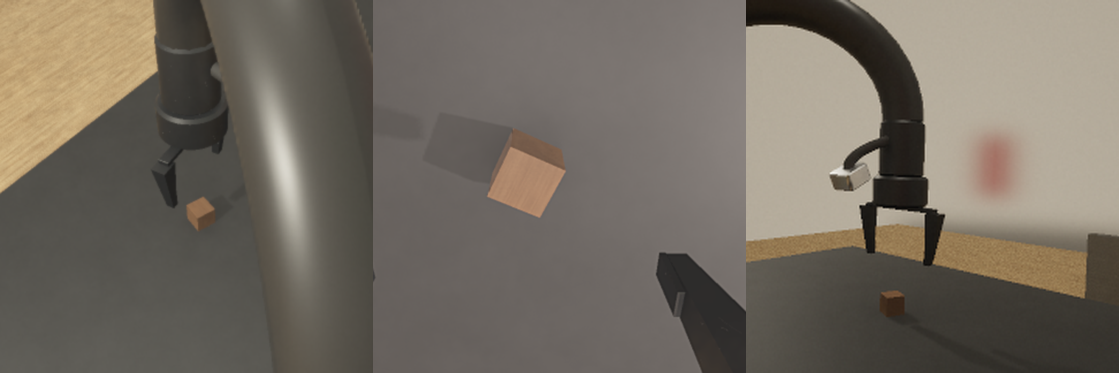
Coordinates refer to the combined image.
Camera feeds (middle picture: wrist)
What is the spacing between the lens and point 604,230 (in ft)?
0.739

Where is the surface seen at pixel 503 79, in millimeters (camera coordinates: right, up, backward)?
(-27, 52, -183)

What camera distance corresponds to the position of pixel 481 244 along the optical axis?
0.224m

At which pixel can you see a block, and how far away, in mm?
(526,173), 175 mm

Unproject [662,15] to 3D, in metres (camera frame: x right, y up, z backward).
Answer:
(0.047, 0.078, -0.175)

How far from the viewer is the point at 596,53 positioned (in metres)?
0.181

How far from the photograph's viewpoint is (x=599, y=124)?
0.196 m

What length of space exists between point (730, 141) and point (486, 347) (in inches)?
8.02

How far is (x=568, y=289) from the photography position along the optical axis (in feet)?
0.799

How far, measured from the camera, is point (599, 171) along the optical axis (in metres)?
0.208

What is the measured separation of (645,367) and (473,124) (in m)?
0.214

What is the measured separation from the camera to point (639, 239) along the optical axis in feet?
0.754

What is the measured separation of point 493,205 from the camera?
21.3 centimetres

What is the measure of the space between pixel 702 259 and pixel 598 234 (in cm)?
6.8
